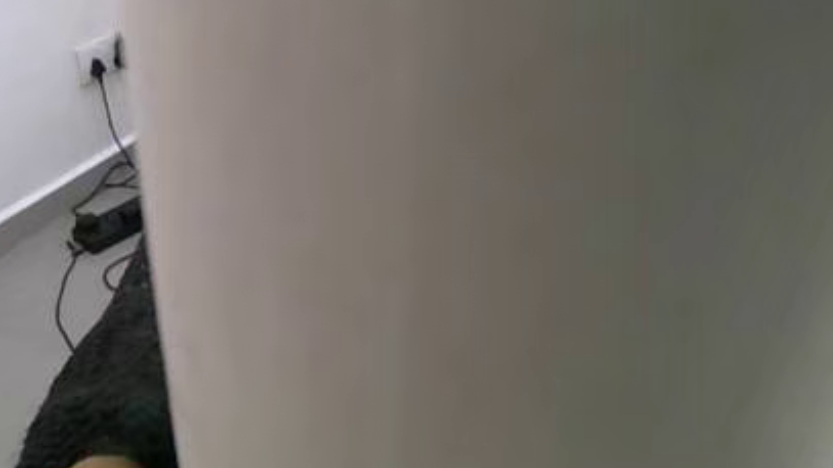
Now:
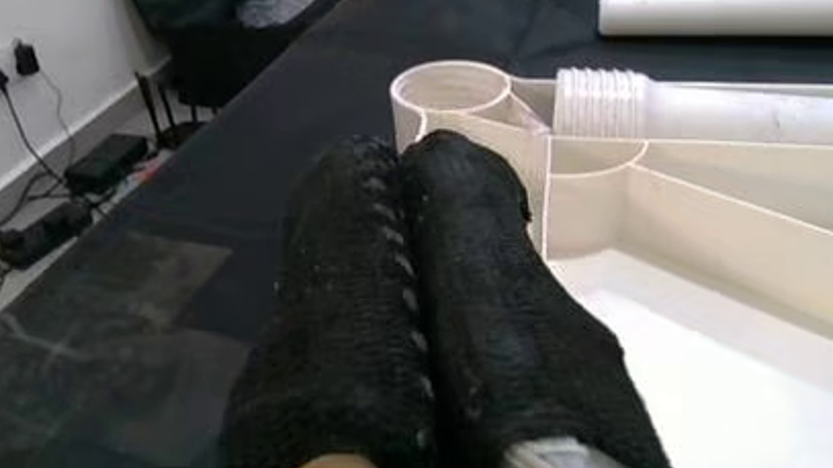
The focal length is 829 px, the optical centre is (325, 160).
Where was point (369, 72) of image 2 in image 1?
hidden
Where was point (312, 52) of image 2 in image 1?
hidden
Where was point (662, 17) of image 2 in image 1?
hidden
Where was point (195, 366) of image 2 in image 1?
hidden
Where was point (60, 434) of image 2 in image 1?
out of view
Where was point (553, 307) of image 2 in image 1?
on the gripper
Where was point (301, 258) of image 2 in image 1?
on the gripper
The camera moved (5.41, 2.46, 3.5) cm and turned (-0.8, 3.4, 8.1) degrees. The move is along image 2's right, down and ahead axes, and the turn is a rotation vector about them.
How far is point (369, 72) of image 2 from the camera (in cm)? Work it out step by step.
Same point in image 1: hidden, so can't triangulate
Depth by eye ~ 47.6 cm
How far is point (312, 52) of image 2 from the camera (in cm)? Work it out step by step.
Same point in image 1: hidden, so can't triangulate
Depth by eye ~ 51.3 cm
